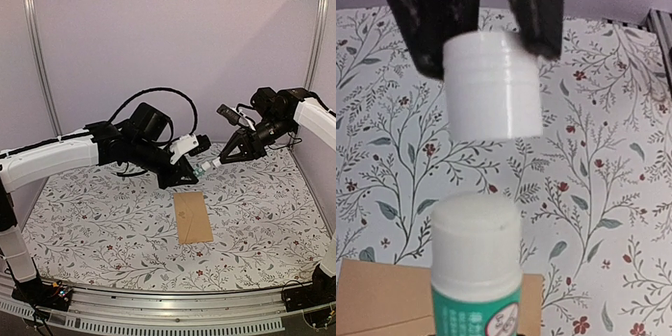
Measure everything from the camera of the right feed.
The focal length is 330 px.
If I drew a straight line from the green-and-white glue stick at (x=476, y=313) to the point at (x=443, y=109), how long would it be? (Unit: centimeters) Return JSON.
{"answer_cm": 38.6}
How far away from the viewer does the green-and-white glue stick at (x=476, y=313) sit? (Unit: centimeters) Return JSON.
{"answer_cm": 5.8}
Check whether the distance from the camera to the point at (x=359, y=56) is below 30cm. Return JSON.
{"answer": false}
distance from camera to the point at (x=610, y=69)? (Unit: centimeters) Return JSON.
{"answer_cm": 46.1}
